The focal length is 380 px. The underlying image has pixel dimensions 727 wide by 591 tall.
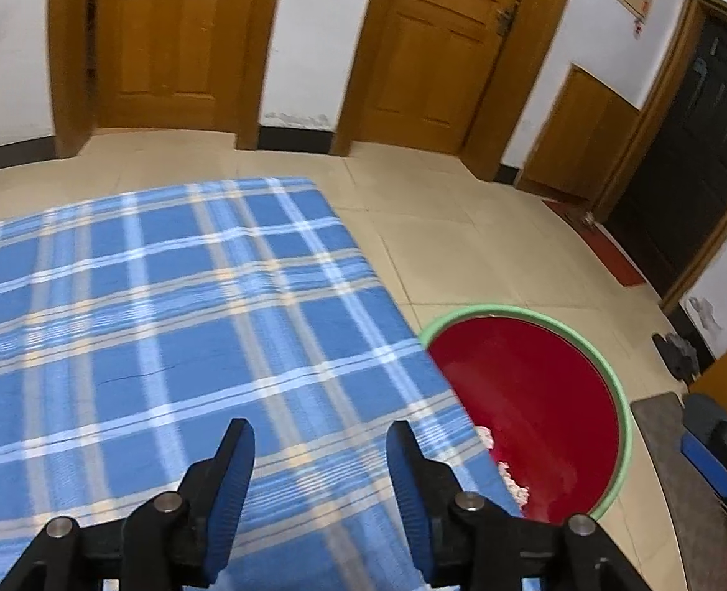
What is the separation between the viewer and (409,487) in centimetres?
8.8

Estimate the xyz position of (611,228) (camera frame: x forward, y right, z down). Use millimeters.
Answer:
(2346, 1823, -525)

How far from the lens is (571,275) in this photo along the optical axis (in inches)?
64.70

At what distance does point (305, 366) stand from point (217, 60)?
5.907 ft

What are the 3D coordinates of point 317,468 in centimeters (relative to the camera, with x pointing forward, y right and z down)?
(19.5, -2.4, 9.5)

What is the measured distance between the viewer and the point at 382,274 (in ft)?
4.046

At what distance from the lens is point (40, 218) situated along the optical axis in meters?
0.272

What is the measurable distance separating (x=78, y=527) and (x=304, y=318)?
0.220m

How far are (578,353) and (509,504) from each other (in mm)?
228

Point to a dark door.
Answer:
[703, 169]

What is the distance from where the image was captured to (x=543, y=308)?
4.497 feet

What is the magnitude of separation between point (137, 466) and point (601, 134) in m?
2.699

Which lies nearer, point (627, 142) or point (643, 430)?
point (643, 430)

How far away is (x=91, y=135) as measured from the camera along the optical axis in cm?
149.5

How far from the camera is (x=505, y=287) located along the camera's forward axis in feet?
4.557

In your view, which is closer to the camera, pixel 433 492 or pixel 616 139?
pixel 433 492

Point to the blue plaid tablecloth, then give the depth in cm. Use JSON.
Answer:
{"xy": [111, 325], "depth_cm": 22.0}

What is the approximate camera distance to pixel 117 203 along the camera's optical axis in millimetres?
312

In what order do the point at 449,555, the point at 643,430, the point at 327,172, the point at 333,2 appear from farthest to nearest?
the point at 327,172 → the point at 333,2 → the point at 643,430 → the point at 449,555
